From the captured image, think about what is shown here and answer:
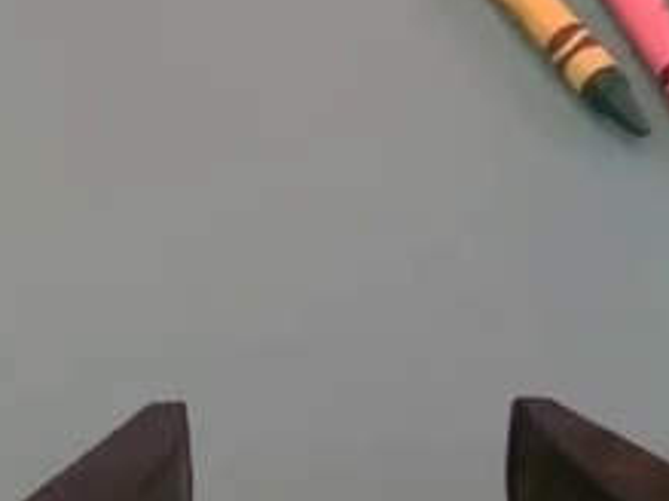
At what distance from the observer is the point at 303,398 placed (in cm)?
15.2

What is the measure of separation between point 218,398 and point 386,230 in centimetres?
4.2

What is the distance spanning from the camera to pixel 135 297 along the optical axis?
0.159 meters

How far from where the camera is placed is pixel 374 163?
17.9 centimetres

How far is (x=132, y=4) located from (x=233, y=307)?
74 millimetres

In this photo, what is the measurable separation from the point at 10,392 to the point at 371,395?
0.056 metres

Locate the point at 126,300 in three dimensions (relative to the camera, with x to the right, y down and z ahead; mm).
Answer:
(-34, 8, 159)

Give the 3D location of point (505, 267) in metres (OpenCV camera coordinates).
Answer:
(0.028, 0.003, 0.169)

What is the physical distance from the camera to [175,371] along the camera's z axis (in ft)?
0.500

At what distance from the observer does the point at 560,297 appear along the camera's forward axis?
166mm

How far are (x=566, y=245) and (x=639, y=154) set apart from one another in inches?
1.04

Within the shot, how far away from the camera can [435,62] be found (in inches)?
7.66

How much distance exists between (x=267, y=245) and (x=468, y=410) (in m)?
0.043

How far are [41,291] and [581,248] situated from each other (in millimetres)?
91

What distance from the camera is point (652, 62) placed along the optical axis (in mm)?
195

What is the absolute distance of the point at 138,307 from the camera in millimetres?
159

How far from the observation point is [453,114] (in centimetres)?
18.7

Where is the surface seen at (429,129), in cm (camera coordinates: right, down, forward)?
(1.7, -2.2, 18.5)
